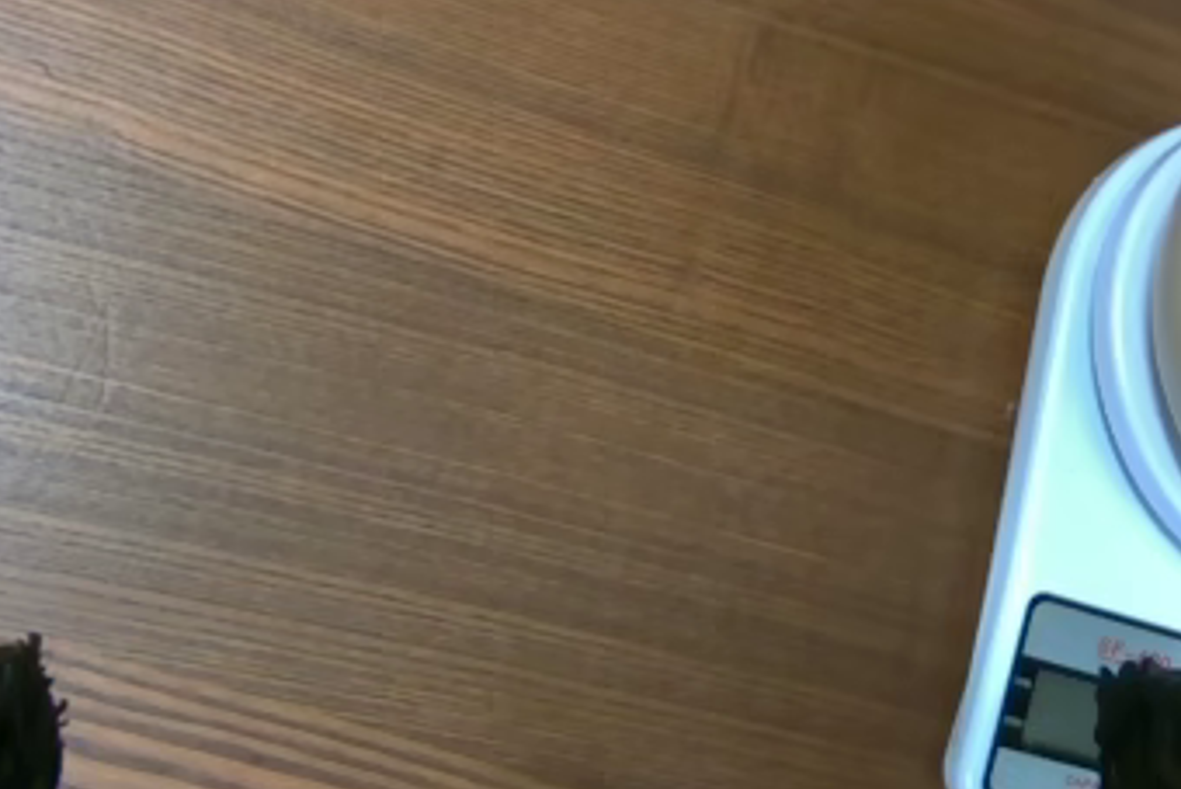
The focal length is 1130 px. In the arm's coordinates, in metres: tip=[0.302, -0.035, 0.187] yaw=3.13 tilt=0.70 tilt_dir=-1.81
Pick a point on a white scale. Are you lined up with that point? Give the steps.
White scale: at (1134, 578)
Spot straight below the gripper: (455, 620)
Error right in the picture ≈ 0.179 m
Error up in the picture ≈ 0.012 m
Picture right, in the arm's axes = (cos(yaw), sin(yaw)) = (cos(3.13), sin(3.13)) = (-1.000, 0.012)
Picture up, in the arm's axes = (-sin(yaw), cos(yaw)) = (-0.012, -1.000)
Move = error right × picture right + error up × picture up = 0.179 × (-1.000, 0.012) + 0.012 × (-0.012, -1.000) = (-0.179, -0.010) m
Target = tip + move = (0.302, -0.035) + (-0.179, -0.010) = (0.123, -0.045) m
Length of the move = √((-0.179)² + (-0.010)²) = 0.179 m
Lined up (within 0.02 m)? 0.179 ≥ 0.02, so no
